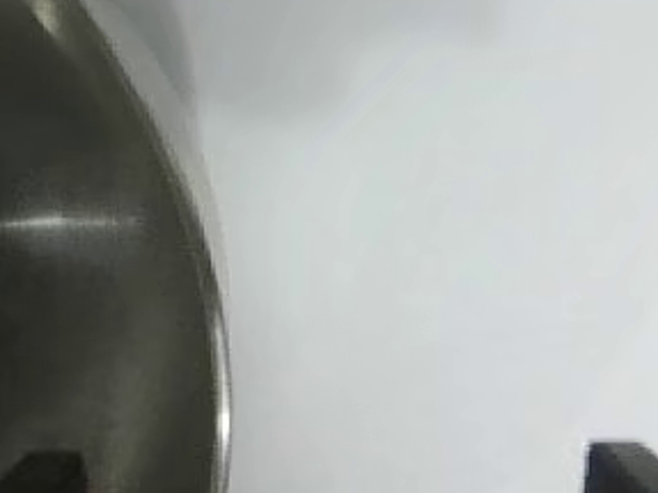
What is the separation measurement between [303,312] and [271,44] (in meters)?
0.059

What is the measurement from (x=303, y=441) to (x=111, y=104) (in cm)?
8.7

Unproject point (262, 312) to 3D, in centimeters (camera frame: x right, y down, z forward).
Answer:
(-1.5, 1.5, 25.9)

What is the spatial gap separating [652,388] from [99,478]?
0.121 metres

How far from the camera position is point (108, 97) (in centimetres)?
24.5

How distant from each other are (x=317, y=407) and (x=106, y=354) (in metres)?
0.048

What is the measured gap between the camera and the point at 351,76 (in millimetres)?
243

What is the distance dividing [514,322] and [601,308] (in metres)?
0.018

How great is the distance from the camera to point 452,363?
0.257 m

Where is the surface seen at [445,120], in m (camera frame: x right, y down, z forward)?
(0.024, -0.026, 0.243)

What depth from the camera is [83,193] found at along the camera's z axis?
9.90 inches

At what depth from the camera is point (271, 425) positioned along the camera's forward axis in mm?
266

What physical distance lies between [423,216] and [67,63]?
8.1 cm

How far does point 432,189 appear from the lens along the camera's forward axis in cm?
24.7

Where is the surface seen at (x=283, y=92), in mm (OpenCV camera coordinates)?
(-10, -32, 245)

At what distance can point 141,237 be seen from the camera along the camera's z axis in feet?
0.826

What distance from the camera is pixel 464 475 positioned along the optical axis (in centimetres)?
26.4

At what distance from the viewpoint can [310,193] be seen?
25.1 centimetres
